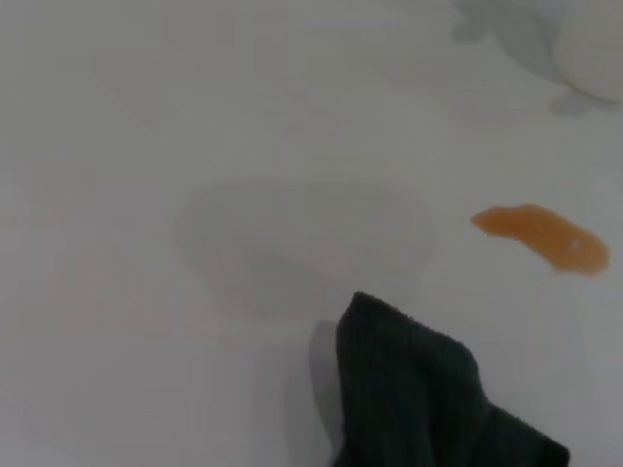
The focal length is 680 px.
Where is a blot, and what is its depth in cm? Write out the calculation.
Position in the image: (542, 237)
Edge pixels: (490, 207), (606, 266)
Apparent size = √((606 − 490)² + (266 − 207)²) = 130 px
Real size ≈ 5.2 cm
Distance = focal length × real size / apparent size = 680 × 5.2 / 130 = 27.2 cm
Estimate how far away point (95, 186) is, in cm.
26.3
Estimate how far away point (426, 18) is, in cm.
37.9
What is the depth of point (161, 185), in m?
0.27
